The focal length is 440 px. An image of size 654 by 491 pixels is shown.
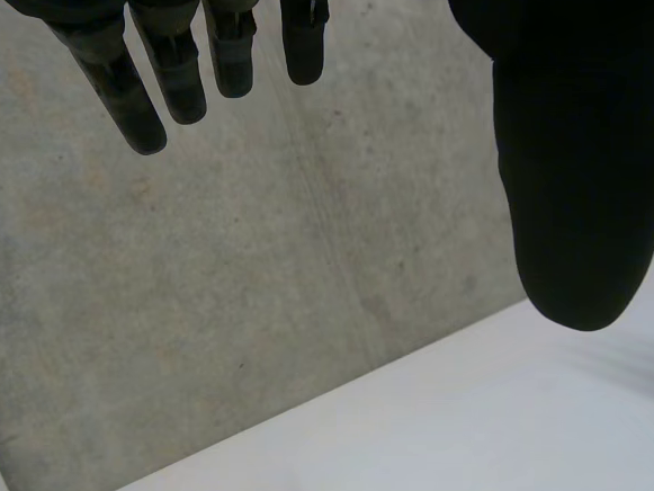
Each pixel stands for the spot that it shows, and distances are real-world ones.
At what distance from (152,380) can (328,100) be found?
0.513m

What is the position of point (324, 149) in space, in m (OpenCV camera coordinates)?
(-0.004, -0.155, 0.713)

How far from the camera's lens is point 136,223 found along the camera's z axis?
2.108 feet

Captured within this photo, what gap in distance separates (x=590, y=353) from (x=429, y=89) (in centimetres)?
48.8

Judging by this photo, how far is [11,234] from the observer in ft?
1.971

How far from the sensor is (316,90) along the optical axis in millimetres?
704

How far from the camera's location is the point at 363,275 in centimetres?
74.2

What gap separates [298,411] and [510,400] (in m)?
0.317

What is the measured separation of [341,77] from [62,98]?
1.352 feet

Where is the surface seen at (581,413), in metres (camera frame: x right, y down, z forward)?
(0.324, 0.215, 0.561)

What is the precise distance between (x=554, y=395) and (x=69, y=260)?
0.702 metres

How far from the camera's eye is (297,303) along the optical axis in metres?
0.714

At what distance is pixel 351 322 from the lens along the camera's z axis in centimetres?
74.1

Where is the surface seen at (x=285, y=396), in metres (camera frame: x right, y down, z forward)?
(-0.068, 0.247, 0.716)

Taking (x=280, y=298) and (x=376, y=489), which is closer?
(x=376, y=489)

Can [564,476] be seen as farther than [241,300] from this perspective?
No

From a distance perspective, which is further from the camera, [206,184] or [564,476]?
[206,184]

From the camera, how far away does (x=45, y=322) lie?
24.31 inches

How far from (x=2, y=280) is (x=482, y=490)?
0.675m

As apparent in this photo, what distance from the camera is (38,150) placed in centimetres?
60.4

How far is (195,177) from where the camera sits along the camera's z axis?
2.170 ft
